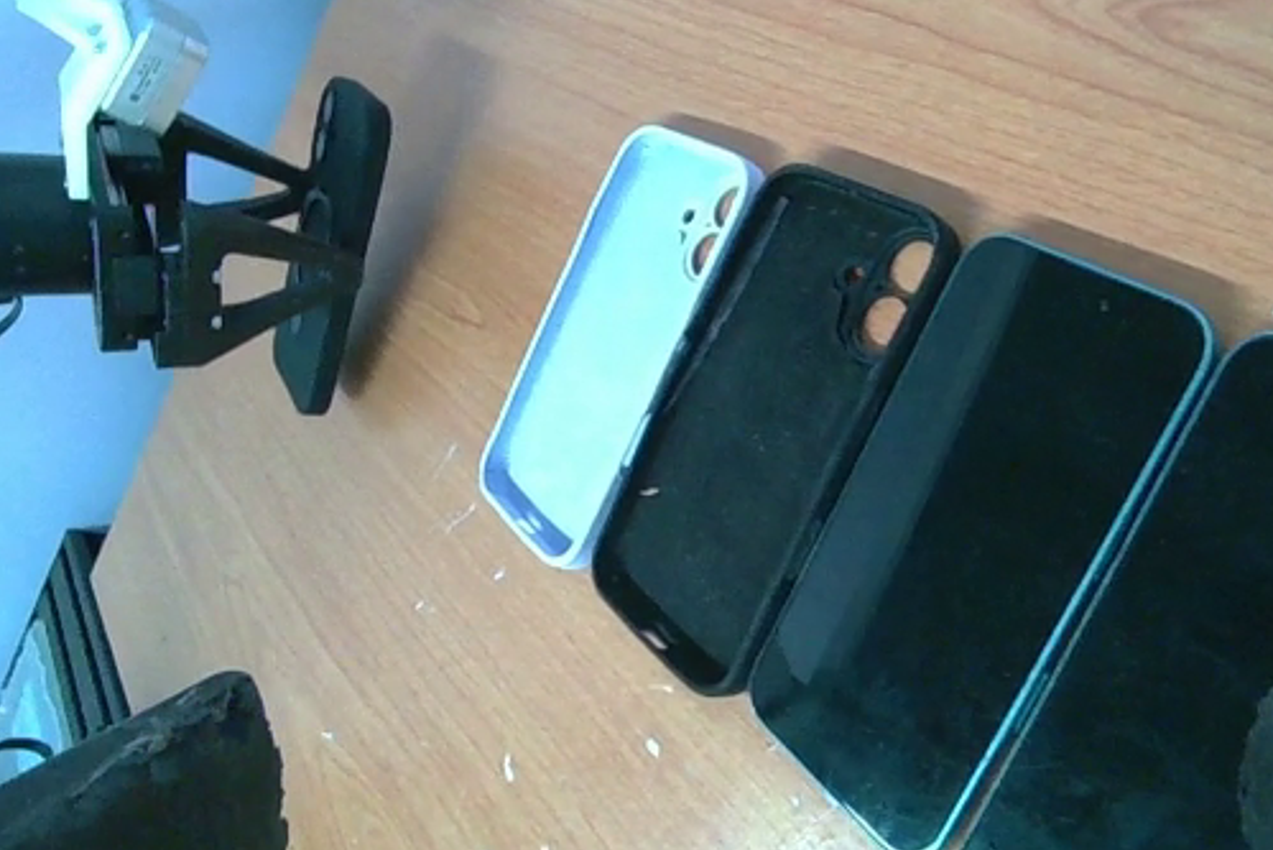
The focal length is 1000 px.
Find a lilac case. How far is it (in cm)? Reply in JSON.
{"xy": [605, 343], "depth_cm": 35.8}
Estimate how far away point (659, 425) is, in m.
0.329
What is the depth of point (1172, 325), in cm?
21.8
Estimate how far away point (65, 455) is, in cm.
71.7
